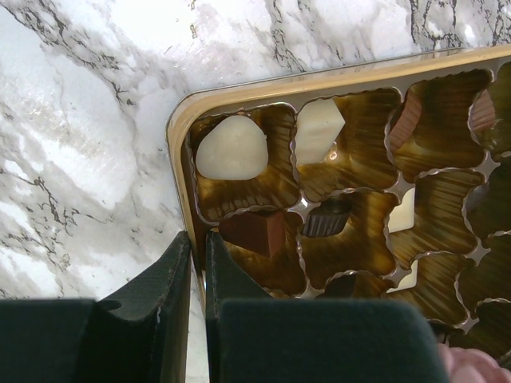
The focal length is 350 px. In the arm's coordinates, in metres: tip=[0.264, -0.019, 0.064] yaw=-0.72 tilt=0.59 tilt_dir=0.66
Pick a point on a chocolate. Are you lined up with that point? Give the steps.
Chocolate: at (251, 230)
Where the gripper would land: (191, 201)
Offset right in the picture ≈ 0.027 m
Offset up in the picture ≈ -0.005 m
Picture right, in the arm's axes = (cos(yaw), sin(yaw)) = (cos(-0.72), sin(-0.72)) = (0.752, -0.659)
Picture up, in the arm's axes = (-sin(yaw), cos(yaw)) = (0.659, 0.752)
Move = offset right × picture right + offset up × picture up = 0.027 × (0.752, -0.659) + (-0.005) × (0.659, 0.752) = (0.017, -0.022) m
Target = tip + move = (0.264, -0.019) + (0.017, -0.022) = (0.281, -0.041) m
Length of the move = √(0.017² + (-0.022)²) = 0.028 m
Lined up (within 0.02 m)? 0.028 ≥ 0.02, so no
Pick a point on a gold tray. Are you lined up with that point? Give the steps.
Gold tray: at (480, 247)
Where the gripper would land: (191, 201)
Offset right in the picture ≈ 0.155 m
Offset up in the picture ≈ -0.021 m
Picture right, in the arm's axes = (cos(yaw), sin(yaw)) = (cos(-0.72), sin(-0.72)) = (0.752, -0.659)
Picture up, in the arm's axes = (-sin(yaw), cos(yaw)) = (0.659, 0.752)
Move = offset right × picture right + offset up × picture up = 0.155 × (0.752, -0.659) + (-0.021) × (0.659, 0.752) = (0.103, -0.118) m
Target = tip + move = (0.264, -0.019) + (0.103, -0.118) = (0.367, -0.137) m
Length of the move = √(0.103² + (-0.118)²) = 0.157 m
Lined up (within 0.02 m)? 0.157 ≥ 0.02, so no
